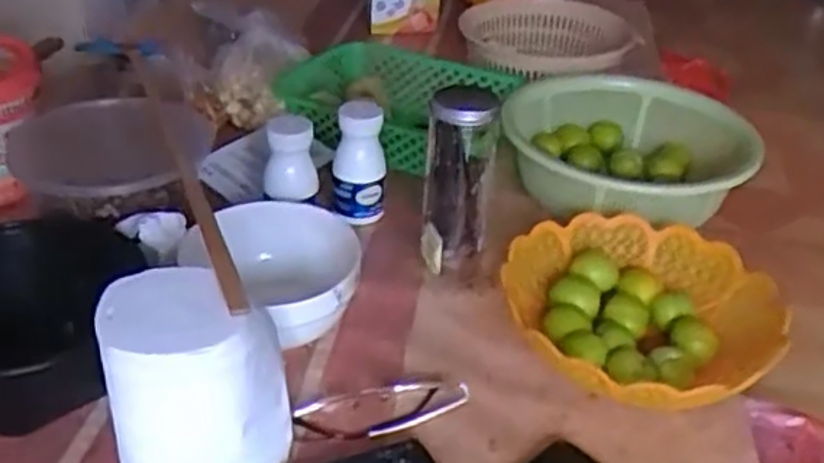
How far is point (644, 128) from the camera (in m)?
0.80
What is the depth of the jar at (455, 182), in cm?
70.7
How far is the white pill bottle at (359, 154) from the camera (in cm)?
77.6
